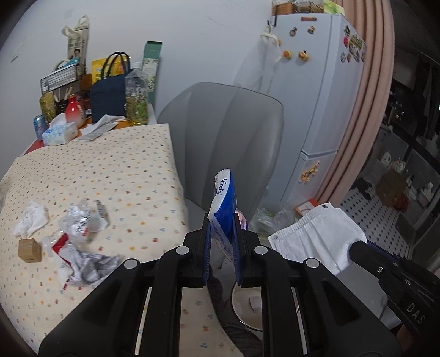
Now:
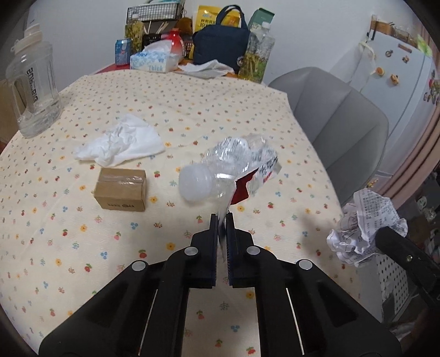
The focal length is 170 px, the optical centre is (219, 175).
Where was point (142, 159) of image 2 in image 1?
[39, 230]
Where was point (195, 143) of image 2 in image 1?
[65, 211]
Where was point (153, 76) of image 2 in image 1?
[57, 150]
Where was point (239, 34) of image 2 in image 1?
[120, 83]
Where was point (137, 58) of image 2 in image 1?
[46, 135]
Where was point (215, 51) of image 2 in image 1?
[104, 106]
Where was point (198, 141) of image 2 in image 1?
[67, 209]
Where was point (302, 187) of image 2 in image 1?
[132, 227]
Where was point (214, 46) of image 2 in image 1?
[103, 102]
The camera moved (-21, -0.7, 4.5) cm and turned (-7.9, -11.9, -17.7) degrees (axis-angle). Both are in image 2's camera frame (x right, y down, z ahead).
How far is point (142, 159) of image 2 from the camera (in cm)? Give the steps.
Match in image 1: (39, 230)
Lens distortion: too large to triangulate
Depth by eye: about 18.7 cm
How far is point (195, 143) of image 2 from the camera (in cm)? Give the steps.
Match in image 1: (65, 211)
Lens distortion: too large to triangulate
Depth by eye: about 22.7 cm
